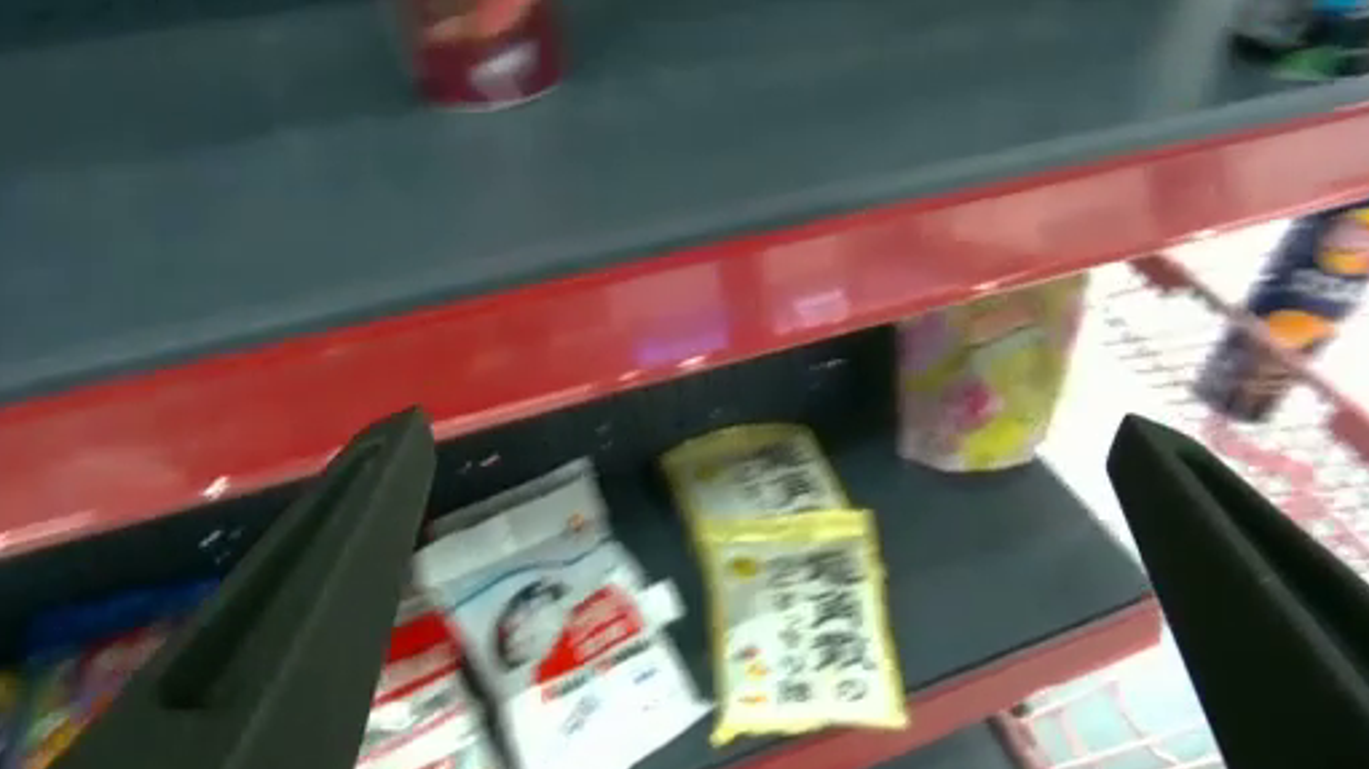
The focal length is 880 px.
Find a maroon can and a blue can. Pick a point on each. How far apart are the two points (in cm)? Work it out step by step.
Maroon can: pixel (483, 49), depth ≈ 34.9 cm
Blue can: pixel (1335, 250), depth ≈ 59.3 cm
Gap across the image ≈ 51.5 cm
Depth gap = 59.3 − 34.9 = 24.4 cm
Total distance = √(gap across the image² + depth gap²) = √(51.5² + 24.4²) = 57.0 cm
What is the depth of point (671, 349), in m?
0.30
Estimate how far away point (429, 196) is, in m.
0.31
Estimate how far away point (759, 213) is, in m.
0.29
